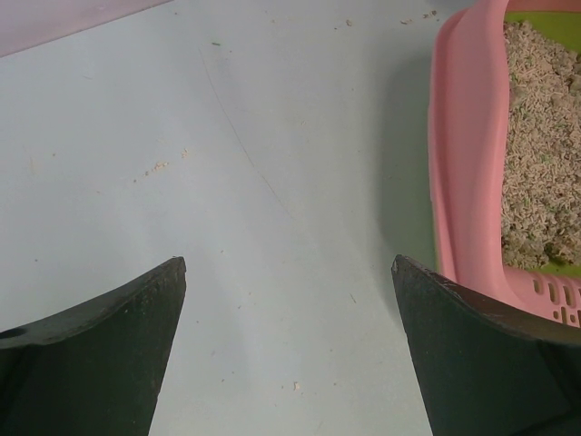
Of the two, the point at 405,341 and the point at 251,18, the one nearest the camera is the point at 405,341.
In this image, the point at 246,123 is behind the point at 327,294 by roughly 6.1 centimeters.
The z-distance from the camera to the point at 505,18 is 37.2 centimeters.
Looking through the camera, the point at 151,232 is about 39.1 centimeters away.
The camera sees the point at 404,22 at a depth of 47.1 centimeters.
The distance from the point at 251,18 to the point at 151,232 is 31.5 centimeters.
